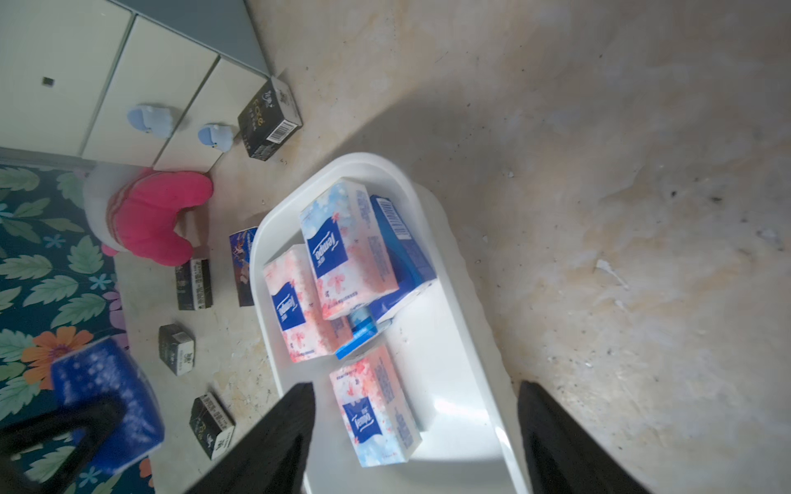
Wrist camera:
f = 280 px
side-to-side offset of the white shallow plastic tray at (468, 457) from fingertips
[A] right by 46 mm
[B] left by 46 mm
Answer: [A] right by 46 mm
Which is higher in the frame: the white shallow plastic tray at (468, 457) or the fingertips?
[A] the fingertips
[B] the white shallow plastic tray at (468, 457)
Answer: [A] the fingertips
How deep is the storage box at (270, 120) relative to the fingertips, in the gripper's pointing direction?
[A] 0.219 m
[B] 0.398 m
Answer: [A] 0.219 m
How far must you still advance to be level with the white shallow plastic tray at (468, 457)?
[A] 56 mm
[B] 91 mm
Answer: [A] 56 mm
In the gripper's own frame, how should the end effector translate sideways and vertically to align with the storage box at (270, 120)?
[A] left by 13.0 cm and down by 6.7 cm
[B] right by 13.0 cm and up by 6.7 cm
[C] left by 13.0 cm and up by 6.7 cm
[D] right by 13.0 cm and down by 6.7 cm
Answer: [C] left by 13.0 cm and up by 6.7 cm
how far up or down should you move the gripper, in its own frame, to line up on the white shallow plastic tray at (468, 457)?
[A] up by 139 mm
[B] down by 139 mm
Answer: [B] down by 139 mm
